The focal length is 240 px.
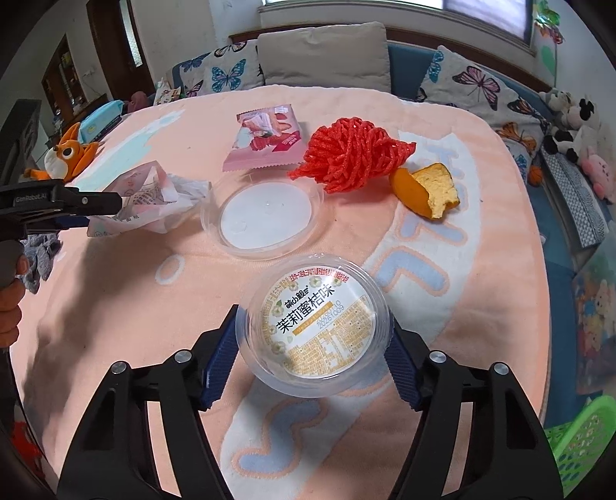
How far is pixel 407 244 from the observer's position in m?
0.159

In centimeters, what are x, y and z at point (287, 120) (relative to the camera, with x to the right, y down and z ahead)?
(-2.2, -12.6, 21.0)

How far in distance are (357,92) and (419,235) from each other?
300mm

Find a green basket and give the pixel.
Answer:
[581, 435]

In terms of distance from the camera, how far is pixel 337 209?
180mm

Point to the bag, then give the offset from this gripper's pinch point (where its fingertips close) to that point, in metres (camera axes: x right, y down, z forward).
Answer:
(150, 196), offset (-0.135, -0.080, 0.034)

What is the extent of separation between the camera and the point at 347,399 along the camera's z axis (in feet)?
0.346

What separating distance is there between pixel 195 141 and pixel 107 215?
18.6cm

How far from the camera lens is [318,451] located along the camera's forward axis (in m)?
0.089

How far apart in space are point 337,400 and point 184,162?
0.286 metres

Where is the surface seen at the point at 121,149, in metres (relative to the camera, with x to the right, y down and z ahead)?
(-0.378, -0.198, 0.331)

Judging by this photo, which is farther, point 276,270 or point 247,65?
point 247,65

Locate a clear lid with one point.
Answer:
(266,215)

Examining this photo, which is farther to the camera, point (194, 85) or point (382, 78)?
point (194, 85)

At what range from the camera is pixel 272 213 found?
18.3cm

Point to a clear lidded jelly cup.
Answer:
[316, 327]

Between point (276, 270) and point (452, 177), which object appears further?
point (452, 177)

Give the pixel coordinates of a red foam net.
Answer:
[350, 154]

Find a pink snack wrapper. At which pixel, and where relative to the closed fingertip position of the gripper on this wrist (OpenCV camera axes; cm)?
(266, 139), offset (-4.0, -13.3, 6.3)

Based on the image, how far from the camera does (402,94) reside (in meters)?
0.811

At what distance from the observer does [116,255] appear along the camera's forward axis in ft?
0.564

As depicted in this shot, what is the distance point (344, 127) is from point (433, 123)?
0.211 metres

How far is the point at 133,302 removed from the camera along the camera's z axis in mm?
143
